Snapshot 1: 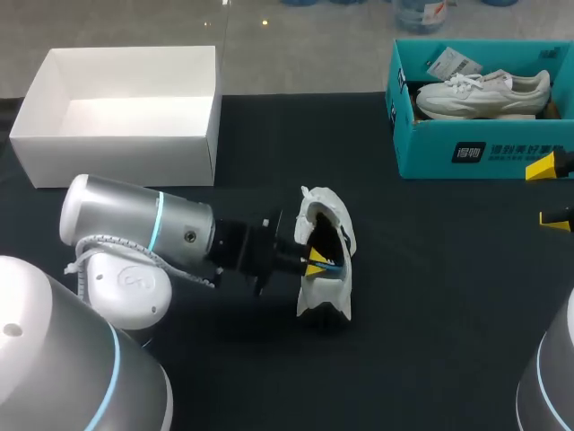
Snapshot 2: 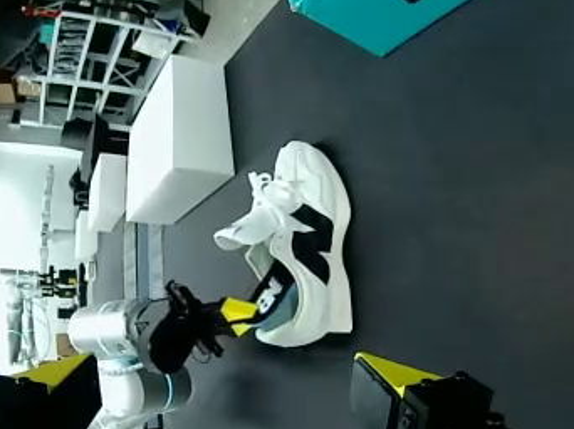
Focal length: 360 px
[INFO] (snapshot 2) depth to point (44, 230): 3395 millimetres
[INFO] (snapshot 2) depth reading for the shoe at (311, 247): 442 millimetres
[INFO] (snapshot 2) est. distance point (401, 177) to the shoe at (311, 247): 143 millimetres
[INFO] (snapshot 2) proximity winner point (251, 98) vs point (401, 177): point (401, 177)
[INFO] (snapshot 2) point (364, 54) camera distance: 468 millimetres
